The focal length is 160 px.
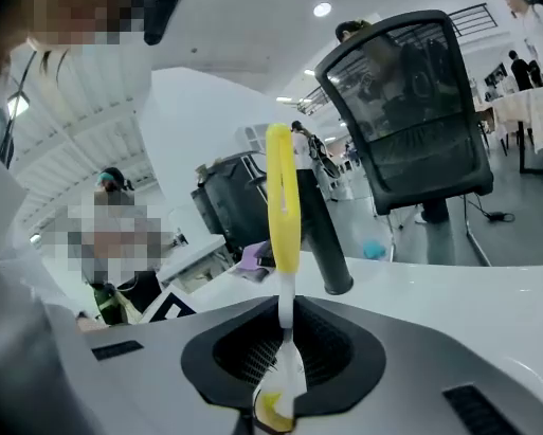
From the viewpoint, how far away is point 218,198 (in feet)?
4.789

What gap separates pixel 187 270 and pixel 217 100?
2839mm

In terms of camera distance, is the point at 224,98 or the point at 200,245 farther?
the point at 224,98

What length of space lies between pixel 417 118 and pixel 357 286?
22.63 inches

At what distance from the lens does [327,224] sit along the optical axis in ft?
0.625

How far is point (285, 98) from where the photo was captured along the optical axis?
4.995m

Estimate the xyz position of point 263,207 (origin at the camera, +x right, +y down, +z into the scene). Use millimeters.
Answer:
(-78, -86, 1462)

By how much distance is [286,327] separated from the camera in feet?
0.307

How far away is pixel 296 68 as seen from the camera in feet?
14.366

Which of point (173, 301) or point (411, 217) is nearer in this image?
point (173, 301)

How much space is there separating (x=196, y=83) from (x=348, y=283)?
3437 mm

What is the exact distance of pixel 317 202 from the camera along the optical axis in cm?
18.5

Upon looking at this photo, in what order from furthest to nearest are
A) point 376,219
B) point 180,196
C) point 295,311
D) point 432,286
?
point 180,196
point 376,219
point 432,286
point 295,311

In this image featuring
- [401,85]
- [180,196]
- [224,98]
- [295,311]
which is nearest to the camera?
[295,311]

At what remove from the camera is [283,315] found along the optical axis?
0.306 feet

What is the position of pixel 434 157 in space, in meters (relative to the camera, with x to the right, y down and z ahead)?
(0.544, -0.210, 0.360)

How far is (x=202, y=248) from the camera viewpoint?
38.53 inches

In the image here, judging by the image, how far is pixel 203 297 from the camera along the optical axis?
1.281ft

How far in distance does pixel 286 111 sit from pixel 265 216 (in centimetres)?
320.9

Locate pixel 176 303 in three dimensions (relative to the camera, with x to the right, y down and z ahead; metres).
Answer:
(-0.091, 0.079, 0.131)

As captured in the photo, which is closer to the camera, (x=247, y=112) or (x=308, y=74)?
(x=247, y=112)

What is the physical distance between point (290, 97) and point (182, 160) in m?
5.226

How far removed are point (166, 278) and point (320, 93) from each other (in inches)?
259.59
